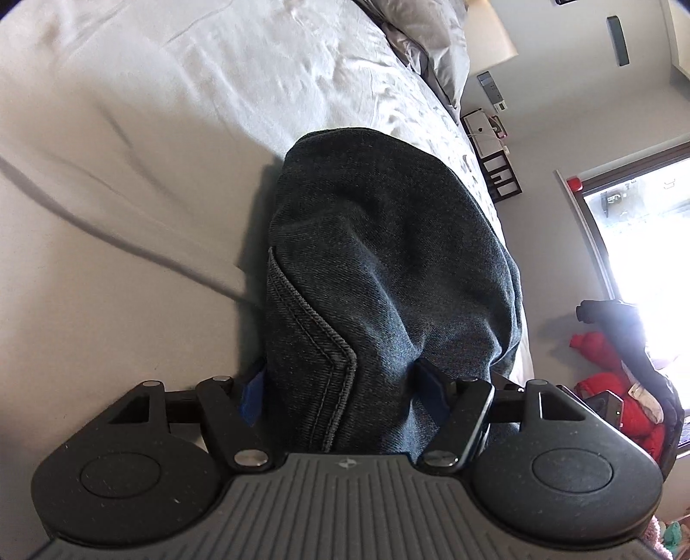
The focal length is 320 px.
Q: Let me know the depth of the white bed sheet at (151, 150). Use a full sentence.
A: In this image, the depth of the white bed sheet at (151, 150) is roughly 12.3 cm.
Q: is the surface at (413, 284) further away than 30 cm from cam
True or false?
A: False.
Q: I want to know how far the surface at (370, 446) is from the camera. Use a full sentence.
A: The camera sees the surface at (370, 446) at a depth of 11.0 cm.
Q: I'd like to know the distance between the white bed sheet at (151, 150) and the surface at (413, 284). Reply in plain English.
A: Straight-line distance, the white bed sheet at (151, 150) to the surface at (413, 284): 14.3 cm.
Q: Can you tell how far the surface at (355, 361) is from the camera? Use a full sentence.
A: From the viewpoint of this photo, the surface at (355, 361) is 10.8 cm away.
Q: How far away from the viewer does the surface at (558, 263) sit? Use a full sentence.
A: In camera coordinates, the surface at (558, 263) has a depth of 148.7 cm.
